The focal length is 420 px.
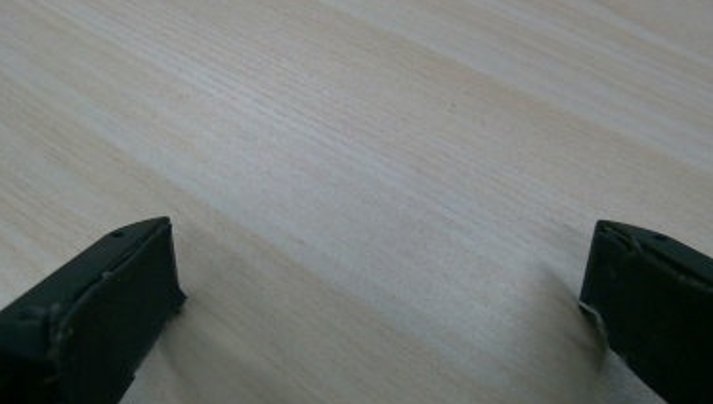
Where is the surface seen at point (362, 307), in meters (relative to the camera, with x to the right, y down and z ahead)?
(0.001, 0.025, 0.100)

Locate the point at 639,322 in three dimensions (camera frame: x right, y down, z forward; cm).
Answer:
(4.9, 2.1, 7.3)

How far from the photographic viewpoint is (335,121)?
0.407 feet

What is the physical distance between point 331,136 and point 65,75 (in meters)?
0.089

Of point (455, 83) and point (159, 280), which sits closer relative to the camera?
point (159, 280)

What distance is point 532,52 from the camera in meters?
0.138

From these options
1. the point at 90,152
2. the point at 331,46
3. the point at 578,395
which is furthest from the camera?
the point at 331,46

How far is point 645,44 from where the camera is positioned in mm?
141

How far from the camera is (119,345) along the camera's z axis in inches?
2.55

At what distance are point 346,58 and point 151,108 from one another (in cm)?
6.3

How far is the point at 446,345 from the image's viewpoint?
0.096 meters

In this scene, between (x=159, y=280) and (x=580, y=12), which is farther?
(x=580, y=12)

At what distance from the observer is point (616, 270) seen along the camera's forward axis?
0.254 feet

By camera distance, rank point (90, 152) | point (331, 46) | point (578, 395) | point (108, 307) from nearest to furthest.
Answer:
point (108, 307) → point (578, 395) → point (90, 152) → point (331, 46)

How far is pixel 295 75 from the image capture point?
0.432 ft

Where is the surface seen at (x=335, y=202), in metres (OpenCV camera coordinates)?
(-0.006, 0.000, 0.112)

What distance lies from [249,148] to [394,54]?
57 millimetres

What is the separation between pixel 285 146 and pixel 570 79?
0.092m

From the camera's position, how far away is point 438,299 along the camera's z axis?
101 mm

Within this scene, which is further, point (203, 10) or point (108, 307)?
point (203, 10)

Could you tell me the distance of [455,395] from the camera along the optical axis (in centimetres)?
9.2

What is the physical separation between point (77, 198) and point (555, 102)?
14.2cm

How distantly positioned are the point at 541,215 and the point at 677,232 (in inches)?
1.37
